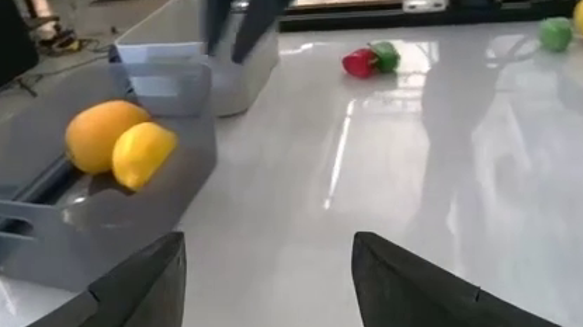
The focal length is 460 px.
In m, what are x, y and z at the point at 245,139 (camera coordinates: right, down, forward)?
(-0.044, -0.022, 0.421)

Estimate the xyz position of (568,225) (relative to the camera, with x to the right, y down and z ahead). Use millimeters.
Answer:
(168, 38, 300)

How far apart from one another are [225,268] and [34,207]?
0.12 m

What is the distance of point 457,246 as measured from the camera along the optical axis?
0.29 metres

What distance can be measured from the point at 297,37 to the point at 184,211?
372 mm

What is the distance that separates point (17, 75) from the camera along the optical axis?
10.126ft

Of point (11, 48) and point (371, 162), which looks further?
point (11, 48)

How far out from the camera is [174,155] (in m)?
0.32

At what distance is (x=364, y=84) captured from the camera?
0.49 metres

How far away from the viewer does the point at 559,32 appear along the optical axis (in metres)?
0.51

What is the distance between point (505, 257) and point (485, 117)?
0.17 metres

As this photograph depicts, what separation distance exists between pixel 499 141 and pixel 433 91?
0.333 feet

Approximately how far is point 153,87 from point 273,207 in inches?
6.41

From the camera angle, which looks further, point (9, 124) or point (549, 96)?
point (549, 96)

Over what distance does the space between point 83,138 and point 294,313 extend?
223mm

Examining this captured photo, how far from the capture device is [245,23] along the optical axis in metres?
0.26

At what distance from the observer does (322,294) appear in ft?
0.87

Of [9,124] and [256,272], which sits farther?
[9,124]

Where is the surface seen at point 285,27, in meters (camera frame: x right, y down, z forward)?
(-0.011, -0.195, 0.664)

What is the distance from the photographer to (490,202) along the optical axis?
323mm

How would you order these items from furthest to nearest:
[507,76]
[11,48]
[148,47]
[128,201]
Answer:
[11,48]
[507,76]
[148,47]
[128,201]

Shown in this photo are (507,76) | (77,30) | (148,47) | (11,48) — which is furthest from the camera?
(77,30)

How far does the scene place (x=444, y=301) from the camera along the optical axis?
74 millimetres
